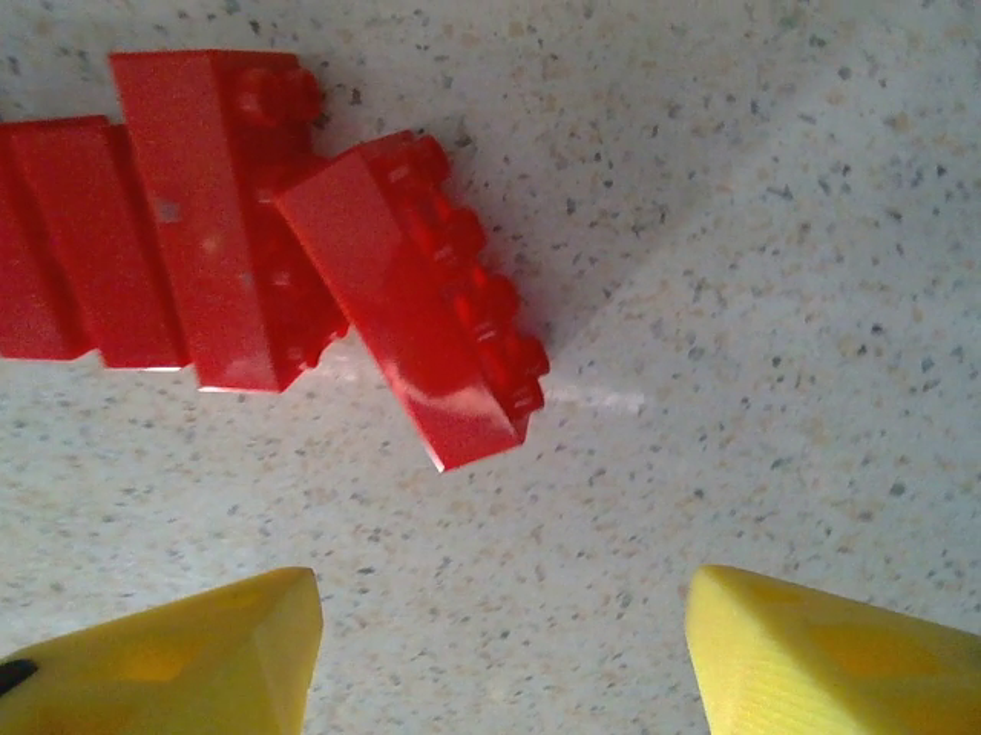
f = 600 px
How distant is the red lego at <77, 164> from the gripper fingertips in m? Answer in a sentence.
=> Distance from the claw tips to the red lego at <77, 164> is estimated at 0.107 metres.
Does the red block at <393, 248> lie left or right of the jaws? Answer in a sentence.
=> Aligning the TCP with the red block at <393, 248> requires a shift to the left.
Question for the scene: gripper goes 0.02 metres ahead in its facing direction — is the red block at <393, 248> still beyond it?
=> yes
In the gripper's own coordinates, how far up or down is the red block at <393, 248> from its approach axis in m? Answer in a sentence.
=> In the eye-in-hand camera, the up/down gap between the gripper's aim and the red block at <393, 248> is 0.045 metres up.
